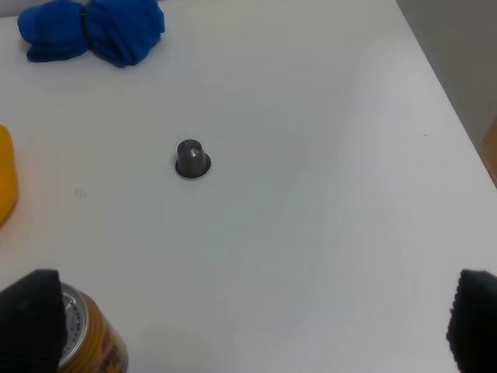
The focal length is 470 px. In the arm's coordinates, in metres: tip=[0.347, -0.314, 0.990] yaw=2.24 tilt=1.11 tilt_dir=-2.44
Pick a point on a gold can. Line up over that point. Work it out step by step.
Gold can: pixel (94, 349)
Where the gripper would land: below the image
Gap right in the image ≈ -0.100 m
Gap up in the image ≈ 0.061 m
Image right, in the arm's axes = (cos(yaw), sin(yaw)) = (cos(2.24), sin(2.24)) = (-0.620, 0.784)
Image up, in the arm's axes = (-sin(yaw), cos(yaw)) = (-0.784, -0.620)
Move = gap right · image right + gap up · image up = -0.100 · (-0.620, 0.784) + 0.061 · (-0.784, -0.620) = (0.014, -0.116) m
Goal = tip + move = (0.347, -0.314) + (0.014, -0.116) = (0.361, -0.430) m
Distance to move = √(0.014² + (-0.116)²) = 0.117 m
Lined up before moving (within 0.02 m)? 0.117 ≥ 0.02, so no
